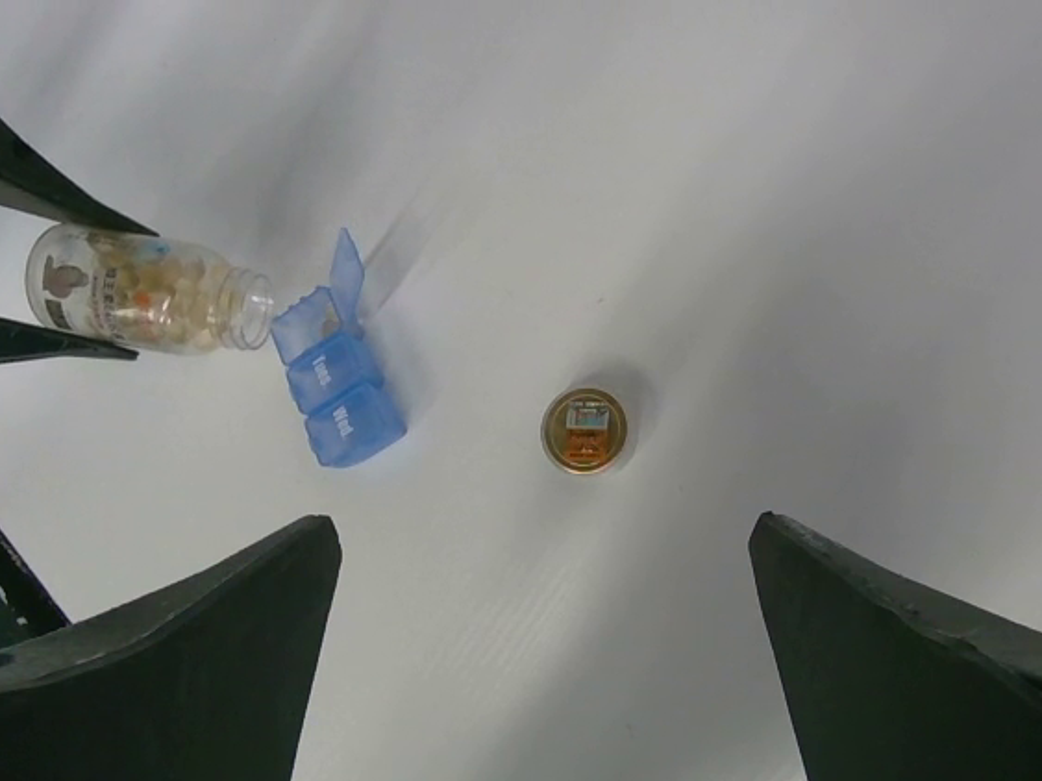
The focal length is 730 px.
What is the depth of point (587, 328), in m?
0.325
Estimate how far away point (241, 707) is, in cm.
10.4
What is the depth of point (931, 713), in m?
0.081
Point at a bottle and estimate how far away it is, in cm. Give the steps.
Position in the image: (160, 295)
Endpoints: (139, 344), (160, 237)
Size in pixels = √((160 - 139)² + (344 - 237)²) = 109 px
Real size ≈ 4.8 cm
Distance = focal length × real size / size in pixels = 730 × 4.8 / 109 = 32.1 cm
